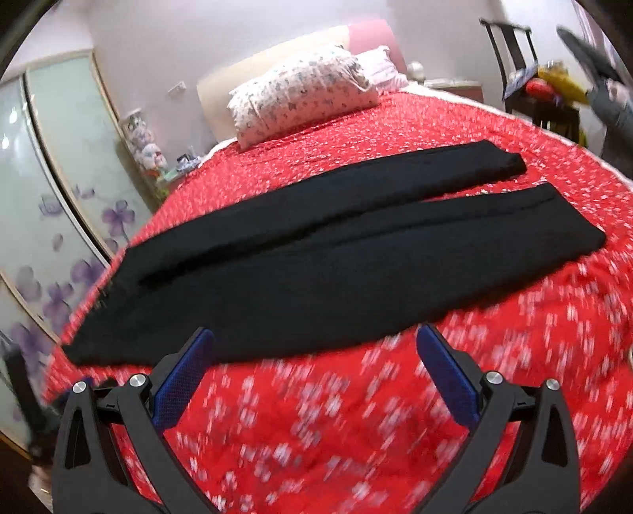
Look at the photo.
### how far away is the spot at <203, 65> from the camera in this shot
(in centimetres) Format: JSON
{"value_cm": 128.1}

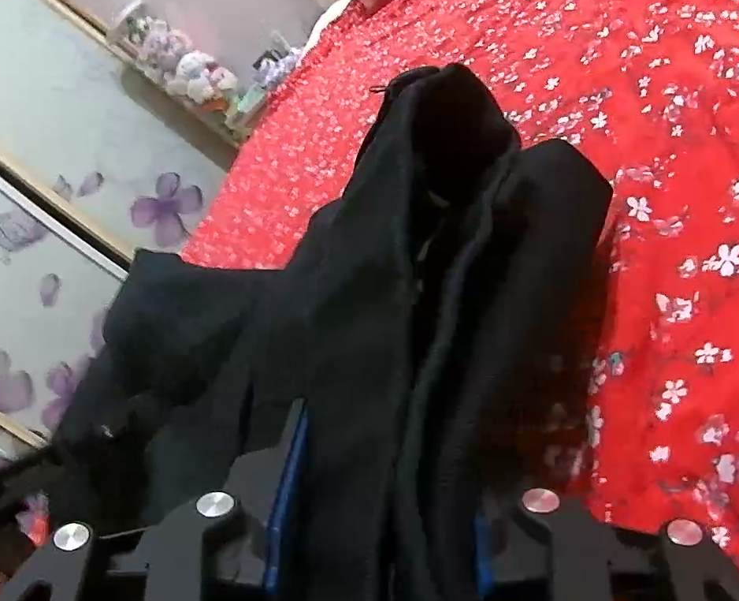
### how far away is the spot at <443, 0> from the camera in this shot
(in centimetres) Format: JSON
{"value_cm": 54.0}

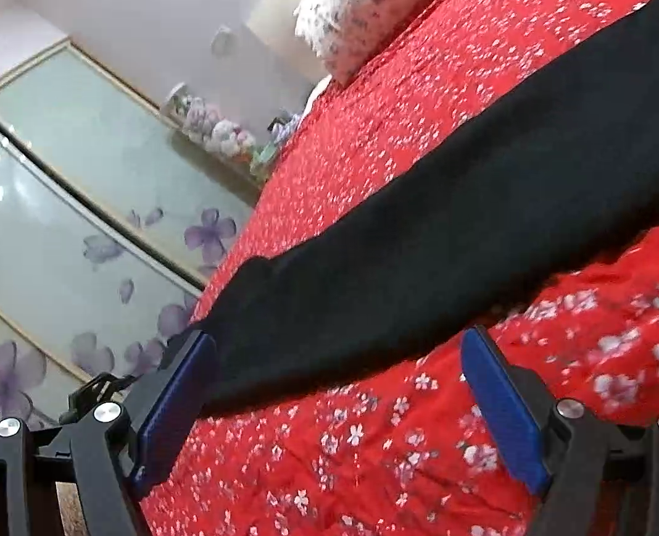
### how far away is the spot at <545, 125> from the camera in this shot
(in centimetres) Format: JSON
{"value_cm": 17.6}

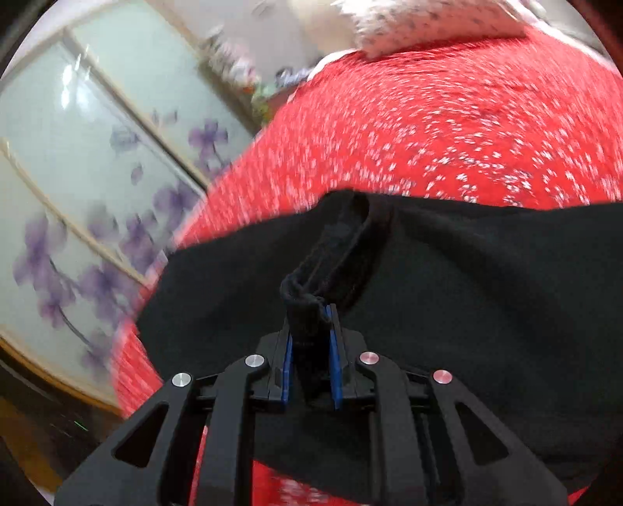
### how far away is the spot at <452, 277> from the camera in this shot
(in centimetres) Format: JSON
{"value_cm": 14.3}

